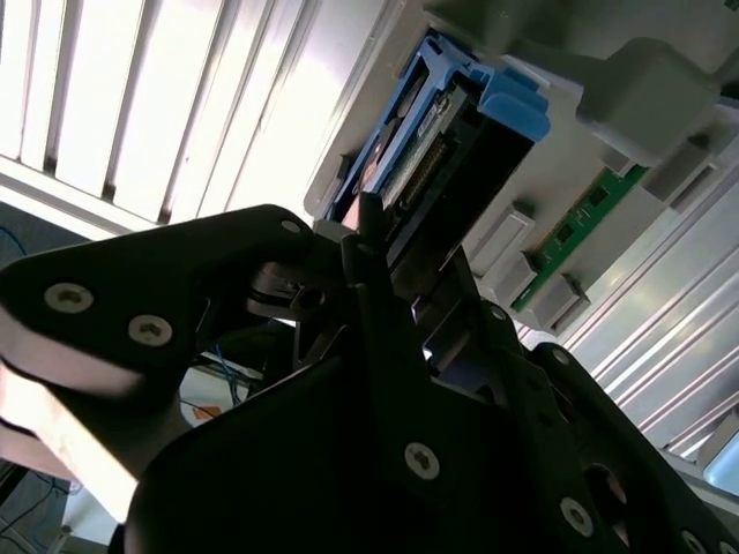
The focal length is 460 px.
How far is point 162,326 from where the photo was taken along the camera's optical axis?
0.071 meters

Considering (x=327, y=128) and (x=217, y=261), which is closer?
(x=217, y=261)

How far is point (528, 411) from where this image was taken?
0.280ft

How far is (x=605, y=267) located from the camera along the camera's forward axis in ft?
1.036

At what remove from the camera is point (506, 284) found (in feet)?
1.034

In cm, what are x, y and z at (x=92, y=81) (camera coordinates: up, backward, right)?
(11.8, -27.5, -16.8)

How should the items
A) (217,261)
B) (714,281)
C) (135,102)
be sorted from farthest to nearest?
1. (714,281)
2. (135,102)
3. (217,261)

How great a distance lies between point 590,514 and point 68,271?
0.090m

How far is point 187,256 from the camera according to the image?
0.287 feet

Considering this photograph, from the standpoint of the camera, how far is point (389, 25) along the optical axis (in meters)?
0.253

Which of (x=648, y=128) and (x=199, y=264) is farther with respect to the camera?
(x=648, y=128)

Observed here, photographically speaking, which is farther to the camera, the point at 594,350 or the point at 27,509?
the point at 27,509

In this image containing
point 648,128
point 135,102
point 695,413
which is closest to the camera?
point 648,128

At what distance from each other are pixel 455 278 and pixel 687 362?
33.6 cm

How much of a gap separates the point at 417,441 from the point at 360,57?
245 mm

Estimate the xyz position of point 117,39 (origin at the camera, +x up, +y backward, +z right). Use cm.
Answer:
(13.6, -26.3, -14.6)

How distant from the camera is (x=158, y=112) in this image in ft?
0.929

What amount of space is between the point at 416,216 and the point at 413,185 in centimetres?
1.1

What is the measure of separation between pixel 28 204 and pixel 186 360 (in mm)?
333

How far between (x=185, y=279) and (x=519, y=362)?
71mm

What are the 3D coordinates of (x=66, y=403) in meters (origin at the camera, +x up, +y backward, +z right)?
(-0.019, -0.065, -0.044)

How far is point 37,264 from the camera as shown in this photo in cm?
7.1

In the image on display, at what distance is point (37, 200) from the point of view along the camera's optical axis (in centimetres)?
31.7
